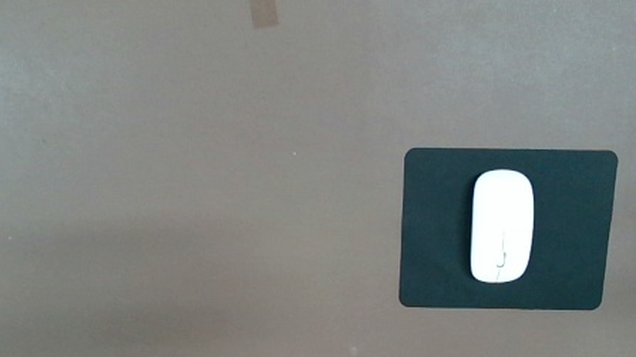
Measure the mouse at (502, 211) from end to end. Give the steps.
Real size ≈ 11.0 cm
Edges: (499, 281), (505, 169)
Size in pixels = √((505 - 499)² + (281 - 169)²) = 112 px
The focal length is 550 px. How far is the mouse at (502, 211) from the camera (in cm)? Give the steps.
Depth = focal length · real size / size in pixels = 550 · 11.0 / 112 = 54.0 cm
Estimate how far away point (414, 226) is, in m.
0.553
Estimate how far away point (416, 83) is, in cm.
52.6
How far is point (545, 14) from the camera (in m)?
0.510
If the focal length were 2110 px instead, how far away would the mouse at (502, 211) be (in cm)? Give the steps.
Depth = focal length · real size / size in pixels = 2110 · 11.0 / 112 = 207.2 cm
